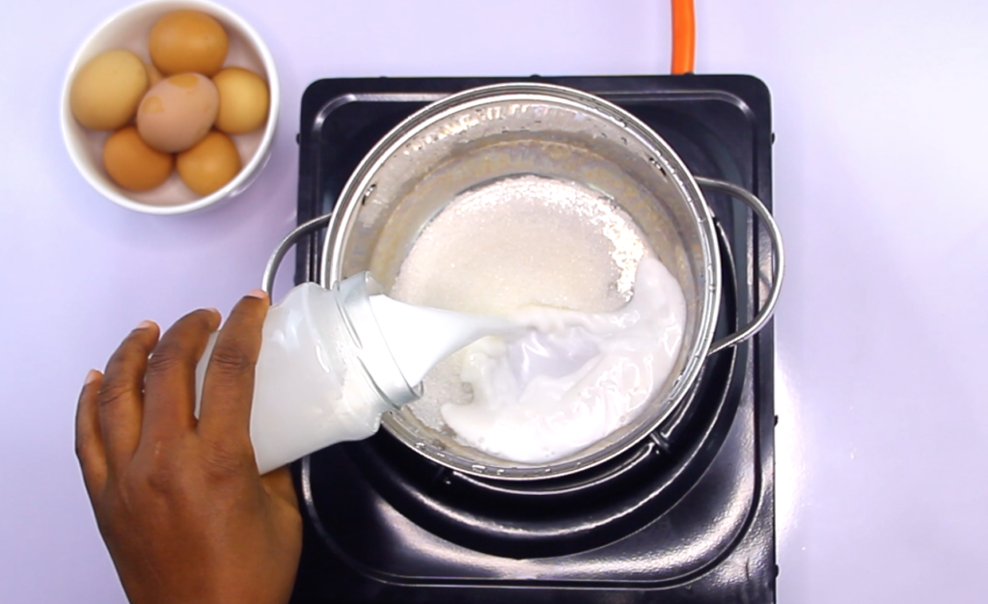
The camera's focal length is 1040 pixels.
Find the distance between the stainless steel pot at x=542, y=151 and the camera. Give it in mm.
It's about 647 millimetres away.

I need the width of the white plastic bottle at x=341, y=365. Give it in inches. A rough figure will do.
About 3 inches.

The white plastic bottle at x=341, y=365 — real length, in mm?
Around 158 millimetres long.

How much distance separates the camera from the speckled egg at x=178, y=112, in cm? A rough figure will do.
Approximately 60 centimetres.

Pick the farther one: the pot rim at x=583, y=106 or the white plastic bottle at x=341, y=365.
I'd go with the pot rim.

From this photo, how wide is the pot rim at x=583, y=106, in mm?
About 215 millimetres across.

